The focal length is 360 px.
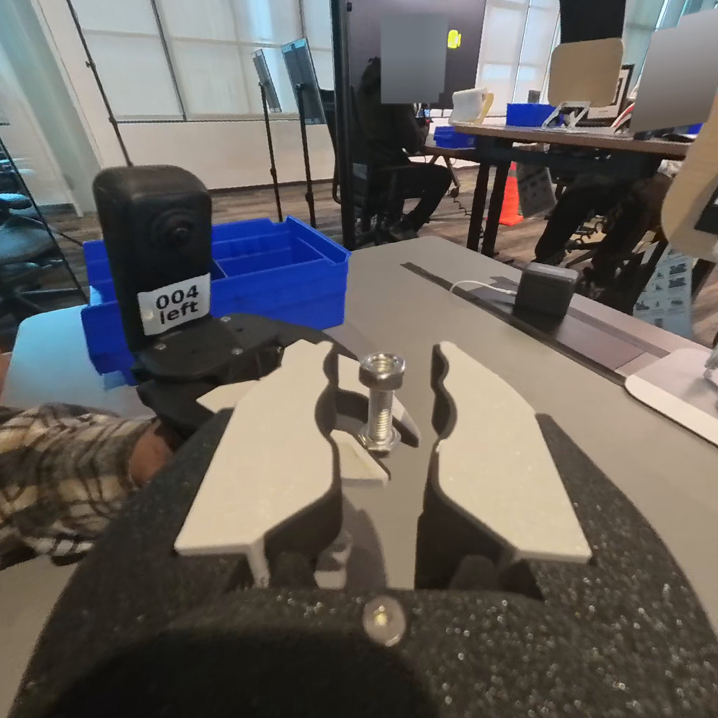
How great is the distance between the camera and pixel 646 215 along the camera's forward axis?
1822 millimetres

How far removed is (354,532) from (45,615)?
19.5cm

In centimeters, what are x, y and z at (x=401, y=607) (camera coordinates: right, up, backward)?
(0.6, -3.5, -4.9)

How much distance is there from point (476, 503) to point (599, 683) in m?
0.030

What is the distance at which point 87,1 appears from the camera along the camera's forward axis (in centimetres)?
344.9

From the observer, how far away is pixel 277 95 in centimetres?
232.1

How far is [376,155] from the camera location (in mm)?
2253

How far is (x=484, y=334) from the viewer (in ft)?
1.586

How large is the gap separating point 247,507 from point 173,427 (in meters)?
0.108

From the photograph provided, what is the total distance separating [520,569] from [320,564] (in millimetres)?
223

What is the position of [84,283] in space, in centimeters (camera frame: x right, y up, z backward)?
(-174.4, 48.5, -249.9)

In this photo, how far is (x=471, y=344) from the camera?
1.519ft

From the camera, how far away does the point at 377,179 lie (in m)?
2.287

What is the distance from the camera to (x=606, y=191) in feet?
6.459

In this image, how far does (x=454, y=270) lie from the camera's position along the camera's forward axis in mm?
669

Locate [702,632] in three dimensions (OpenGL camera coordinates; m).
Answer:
(0.050, -0.040, -0.046)
